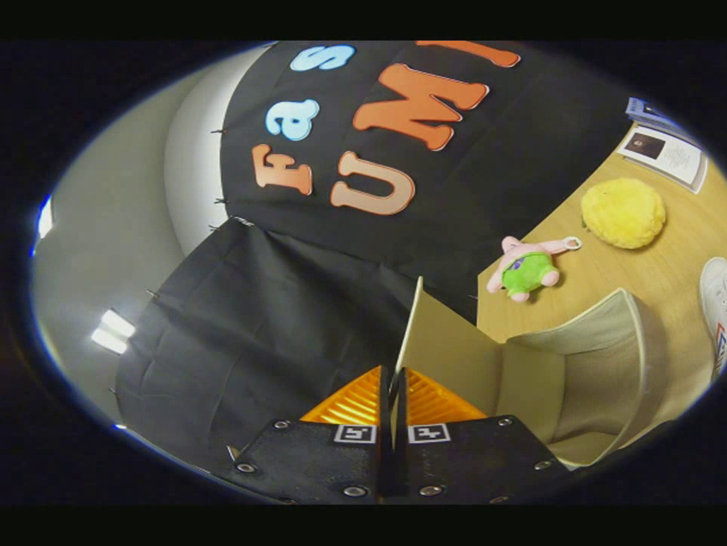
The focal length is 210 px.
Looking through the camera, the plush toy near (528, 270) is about 34 cm away.
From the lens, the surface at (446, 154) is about 50 cm away.
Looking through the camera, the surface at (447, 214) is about 63 cm away.
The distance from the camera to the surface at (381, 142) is 54 cm.
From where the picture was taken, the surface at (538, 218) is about 47 cm away.
